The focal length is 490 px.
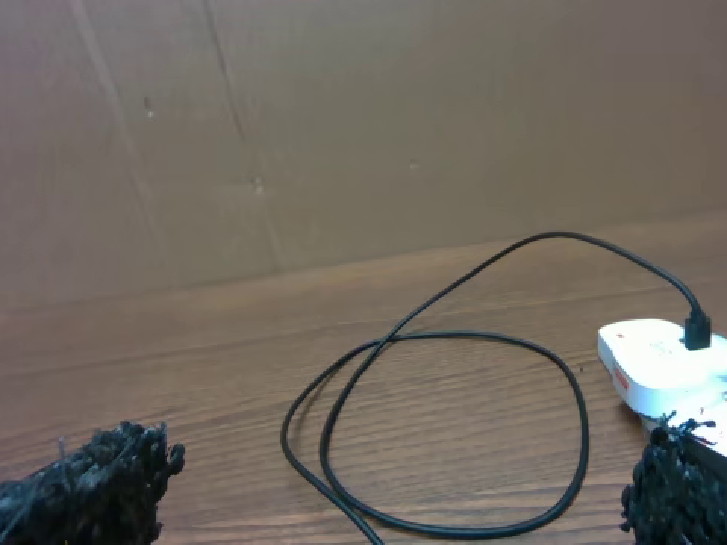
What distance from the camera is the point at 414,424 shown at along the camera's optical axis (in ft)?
1.182

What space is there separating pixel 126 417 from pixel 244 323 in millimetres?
151

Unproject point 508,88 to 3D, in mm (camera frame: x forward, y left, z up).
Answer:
(544, -165, 209)

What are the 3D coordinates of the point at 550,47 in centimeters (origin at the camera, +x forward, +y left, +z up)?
(52.2, -20.6, 24.8)

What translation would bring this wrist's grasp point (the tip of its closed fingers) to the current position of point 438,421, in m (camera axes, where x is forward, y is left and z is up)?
(0.262, -0.047, -0.075)

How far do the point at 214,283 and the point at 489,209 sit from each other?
1.228 ft

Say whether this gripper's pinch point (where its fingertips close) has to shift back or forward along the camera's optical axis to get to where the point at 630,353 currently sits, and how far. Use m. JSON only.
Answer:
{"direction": "forward", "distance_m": 0.214}

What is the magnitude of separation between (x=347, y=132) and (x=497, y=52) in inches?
7.51

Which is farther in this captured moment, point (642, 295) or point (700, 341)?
point (642, 295)

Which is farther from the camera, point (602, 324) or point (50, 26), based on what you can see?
point (50, 26)

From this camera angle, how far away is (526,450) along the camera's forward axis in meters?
0.316

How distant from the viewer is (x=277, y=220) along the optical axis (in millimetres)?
634

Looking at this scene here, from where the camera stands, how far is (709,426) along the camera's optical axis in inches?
10.50

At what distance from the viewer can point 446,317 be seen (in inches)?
19.00

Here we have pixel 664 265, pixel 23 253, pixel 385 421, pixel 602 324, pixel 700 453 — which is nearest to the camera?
pixel 700 453

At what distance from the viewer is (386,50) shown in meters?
0.540

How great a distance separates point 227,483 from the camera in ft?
1.141

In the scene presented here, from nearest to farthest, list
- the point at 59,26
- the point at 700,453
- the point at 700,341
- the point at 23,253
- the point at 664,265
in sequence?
the point at 700,453 → the point at 700,341 → the point at 664,265 → the point at 59,26 → the point at 23,253

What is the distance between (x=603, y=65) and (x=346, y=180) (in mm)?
322

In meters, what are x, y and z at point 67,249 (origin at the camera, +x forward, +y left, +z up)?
(0.671, 0.383, 0.031)

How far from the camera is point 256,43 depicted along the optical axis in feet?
1.800

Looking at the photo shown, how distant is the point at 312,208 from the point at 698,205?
48.6 cm

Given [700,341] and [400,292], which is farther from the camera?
[400,292]

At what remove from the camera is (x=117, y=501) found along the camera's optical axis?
84mm

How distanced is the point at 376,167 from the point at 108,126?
0.317 metres

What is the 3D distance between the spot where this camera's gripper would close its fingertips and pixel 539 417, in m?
0.280

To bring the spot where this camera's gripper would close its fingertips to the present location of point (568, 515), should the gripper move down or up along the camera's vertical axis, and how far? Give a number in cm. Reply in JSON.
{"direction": "down", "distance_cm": 10.3}
